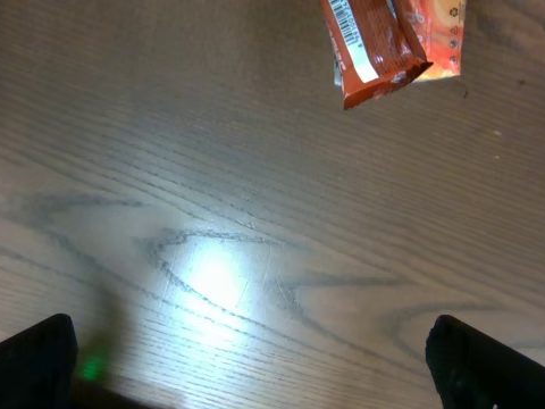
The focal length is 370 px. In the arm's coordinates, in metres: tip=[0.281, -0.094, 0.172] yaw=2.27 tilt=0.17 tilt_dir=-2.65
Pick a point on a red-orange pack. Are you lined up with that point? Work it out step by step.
Red-orange pack: pixel (382, 61)
Going straight down, the gripper lands at: (240, 179)
Error right in the picture ≈ 0.076 m
Error up in the picture ≈ 0.078 m
Picture right, in the arm's axes = (cos(yaw), sin(yaw)) = (cos(2.27), sin(2.27)) = (-0.644, 0.765)
Picture up, in the arm's axes = (-sin(yaw), cos(yaw)) = (-0.765, -0.644)
Move = error right * picture right + error up * picture up = 0.076 * (-0.644, 0.765) + 0.078 * (-0.765, -0.644) = (-0.109, 0.008) m
New position = tip + move = (0.281, -0.094) + (-0.109, 0.008) = (0.172, -0.086) m
Distance to move = sqrt((-0.109)^2 + 0.008^2) = 0.109 m
Lined up (within 0.02 m)? 0.109 >= 0.02, so no
